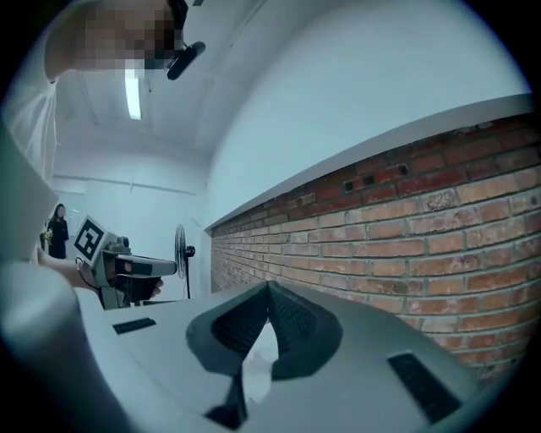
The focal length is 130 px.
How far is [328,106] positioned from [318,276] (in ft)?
2.169

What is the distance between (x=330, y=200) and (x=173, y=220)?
243.4 cm

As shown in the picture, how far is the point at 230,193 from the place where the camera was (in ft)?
3.486

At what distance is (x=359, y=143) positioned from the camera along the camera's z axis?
0.276m

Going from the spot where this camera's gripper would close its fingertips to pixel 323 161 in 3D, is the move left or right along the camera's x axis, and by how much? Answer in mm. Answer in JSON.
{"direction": "right", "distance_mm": 180}

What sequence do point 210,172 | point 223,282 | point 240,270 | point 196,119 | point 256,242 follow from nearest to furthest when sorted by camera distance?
point 256,242
point 240,270
point 223,282
point 196,119
point 210,172

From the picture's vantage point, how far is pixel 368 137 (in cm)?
25.5

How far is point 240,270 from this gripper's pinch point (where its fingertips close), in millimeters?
1090

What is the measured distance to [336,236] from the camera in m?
0.452

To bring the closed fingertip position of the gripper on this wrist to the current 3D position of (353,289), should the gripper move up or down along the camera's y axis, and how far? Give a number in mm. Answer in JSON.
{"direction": "down", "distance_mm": 193}

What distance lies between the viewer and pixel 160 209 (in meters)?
1.838

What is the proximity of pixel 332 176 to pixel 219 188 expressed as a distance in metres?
1.302

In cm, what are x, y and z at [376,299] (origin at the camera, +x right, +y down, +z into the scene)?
(34.0, 25.8, 29.3)

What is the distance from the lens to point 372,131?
9.61 inches

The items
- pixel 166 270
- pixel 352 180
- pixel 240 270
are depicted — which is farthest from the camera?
pixel 240 270

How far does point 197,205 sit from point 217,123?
150.5 centimetres

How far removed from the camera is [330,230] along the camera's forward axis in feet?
1.545

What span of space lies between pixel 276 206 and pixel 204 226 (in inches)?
69.41

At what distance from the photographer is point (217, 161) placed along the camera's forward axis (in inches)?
71.73

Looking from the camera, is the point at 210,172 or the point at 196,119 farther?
the point at 210,172

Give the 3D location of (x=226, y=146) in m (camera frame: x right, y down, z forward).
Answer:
(-0.567, -0.941, 1.501)

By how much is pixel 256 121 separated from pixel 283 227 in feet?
2.736

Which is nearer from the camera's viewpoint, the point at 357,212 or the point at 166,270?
the point at 166,270

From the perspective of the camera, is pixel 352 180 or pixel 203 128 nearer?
pixel 352 180

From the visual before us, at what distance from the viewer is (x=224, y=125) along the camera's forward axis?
1.825 meters

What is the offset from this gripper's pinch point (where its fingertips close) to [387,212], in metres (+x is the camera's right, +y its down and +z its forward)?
(0.373, -0.071, 0.207)

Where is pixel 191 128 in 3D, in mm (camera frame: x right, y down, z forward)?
(-1391, -1599, 1798)
